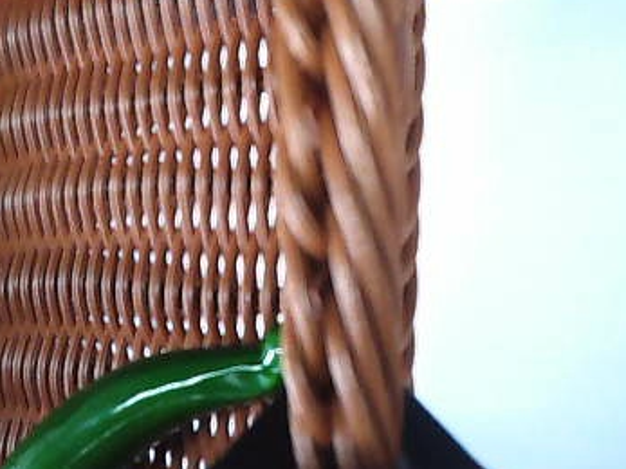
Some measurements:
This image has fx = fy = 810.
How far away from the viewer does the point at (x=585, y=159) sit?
0.353 m.
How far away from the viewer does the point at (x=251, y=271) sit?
0.199 m.
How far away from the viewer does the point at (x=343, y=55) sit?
0.100 m.
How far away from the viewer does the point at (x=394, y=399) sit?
0.103 m.
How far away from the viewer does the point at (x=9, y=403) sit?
0.247 m.
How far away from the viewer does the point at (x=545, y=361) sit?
0.327 m.
